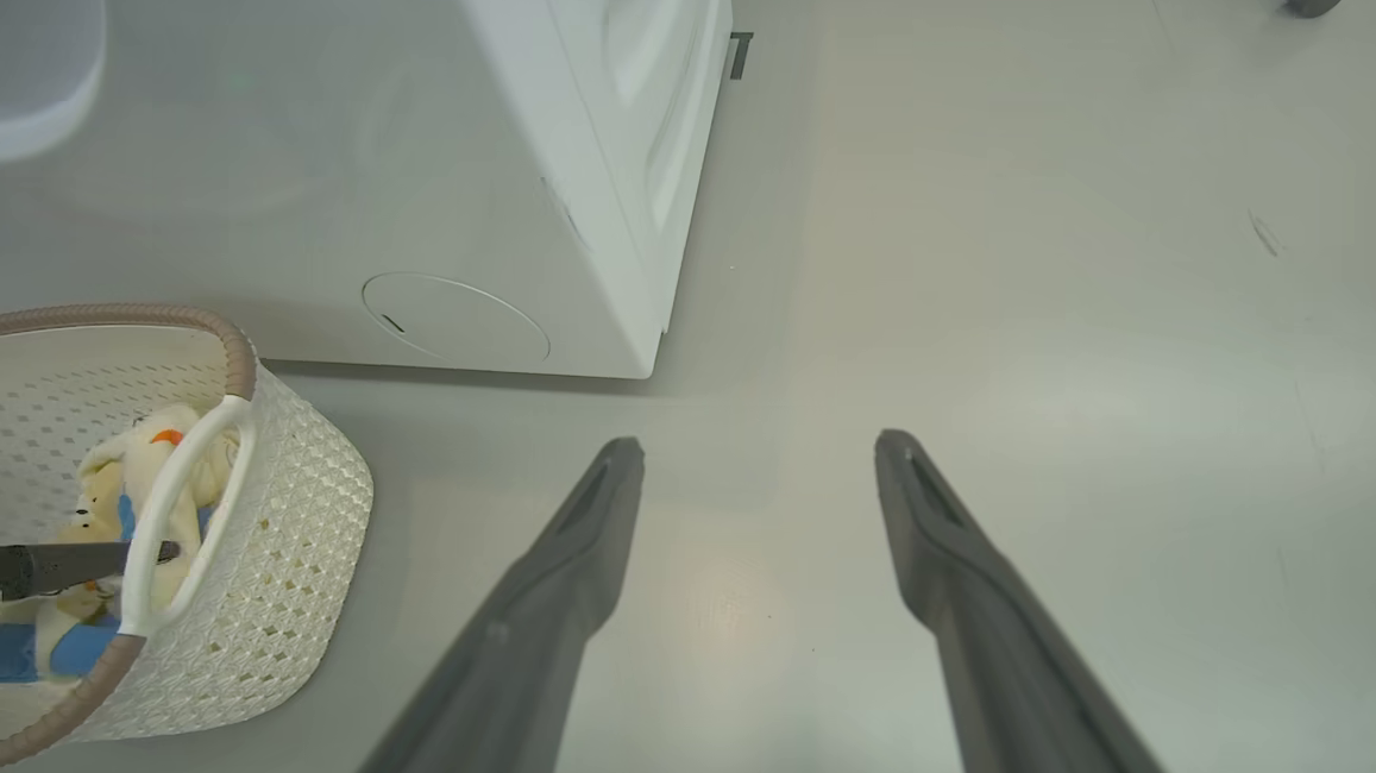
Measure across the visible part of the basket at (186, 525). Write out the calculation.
Real size ~ 20.8 cm
Endpoints: (186, 308), (186, 730)
Size in pixels = 730 - 308 = 422 px
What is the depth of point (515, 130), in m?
0.21
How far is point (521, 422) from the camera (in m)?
0.41
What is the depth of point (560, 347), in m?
0.36
